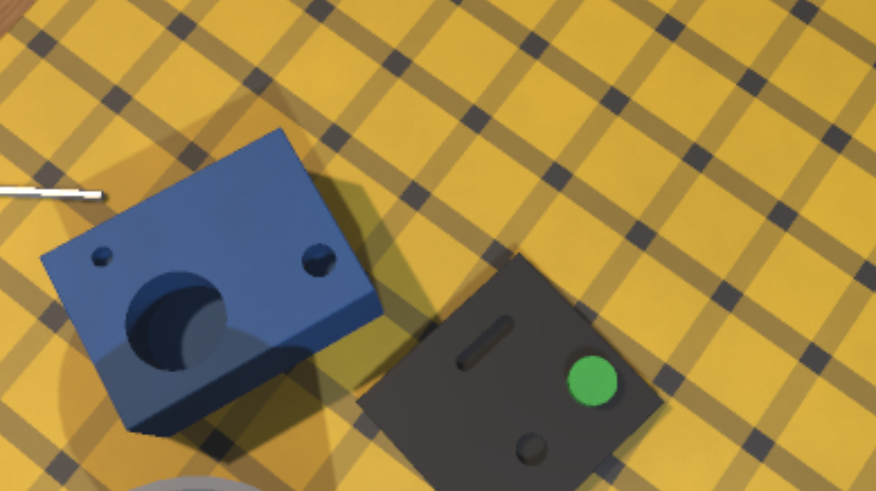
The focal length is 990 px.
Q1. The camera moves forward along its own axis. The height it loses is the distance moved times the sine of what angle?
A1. 76°

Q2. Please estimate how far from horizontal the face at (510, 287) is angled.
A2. 0°

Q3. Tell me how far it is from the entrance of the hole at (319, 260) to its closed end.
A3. 1.2 cm

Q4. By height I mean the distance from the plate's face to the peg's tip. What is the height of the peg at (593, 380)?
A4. 0.6 cm

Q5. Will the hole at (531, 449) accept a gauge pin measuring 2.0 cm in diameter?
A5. no

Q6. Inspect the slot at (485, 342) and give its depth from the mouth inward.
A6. 0.6 cm

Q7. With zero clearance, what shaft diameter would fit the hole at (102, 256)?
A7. 0.7 cm

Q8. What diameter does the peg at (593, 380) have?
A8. 1.6 cm

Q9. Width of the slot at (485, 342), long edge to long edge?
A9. 0.6 cm

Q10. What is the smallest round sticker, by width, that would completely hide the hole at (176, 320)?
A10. 3.1 cm

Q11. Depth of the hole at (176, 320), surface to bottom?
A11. 2.3 cm

